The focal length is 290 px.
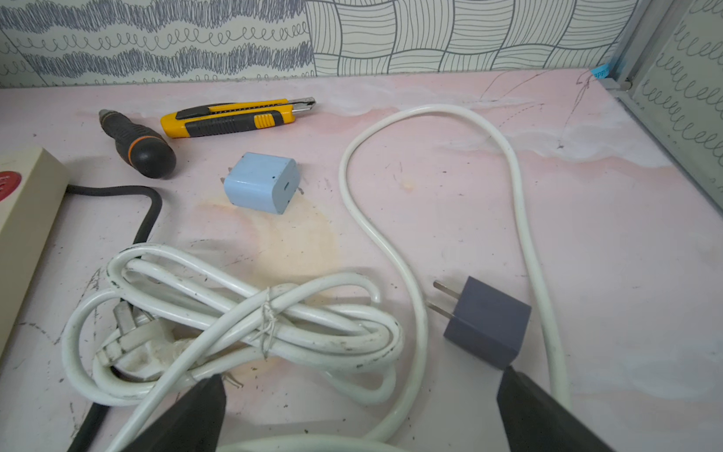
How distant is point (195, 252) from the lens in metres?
0.217

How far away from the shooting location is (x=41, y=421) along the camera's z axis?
154 millimetres

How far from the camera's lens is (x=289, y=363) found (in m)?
0.167

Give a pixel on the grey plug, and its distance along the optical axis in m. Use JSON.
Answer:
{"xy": [487, 321], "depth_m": 0.150}

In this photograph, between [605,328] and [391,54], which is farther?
[391,54]

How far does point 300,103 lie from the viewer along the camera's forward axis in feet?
1.015

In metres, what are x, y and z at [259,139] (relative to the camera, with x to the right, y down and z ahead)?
(-0.104, -0.082, 0.299)

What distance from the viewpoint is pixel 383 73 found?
40.5 centimetres

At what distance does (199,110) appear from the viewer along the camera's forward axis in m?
0.300

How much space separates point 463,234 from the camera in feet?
0.703

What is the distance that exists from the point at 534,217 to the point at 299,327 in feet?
0.600

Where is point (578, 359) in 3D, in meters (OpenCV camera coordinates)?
(0.118, 0.067, 0.161)

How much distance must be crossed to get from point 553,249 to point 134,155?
1.079ft

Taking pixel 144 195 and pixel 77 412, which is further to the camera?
pixel 144 195

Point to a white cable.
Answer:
[529, 239]

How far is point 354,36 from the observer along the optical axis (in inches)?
14.69

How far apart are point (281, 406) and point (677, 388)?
0.202 metres

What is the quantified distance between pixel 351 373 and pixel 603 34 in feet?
1.546
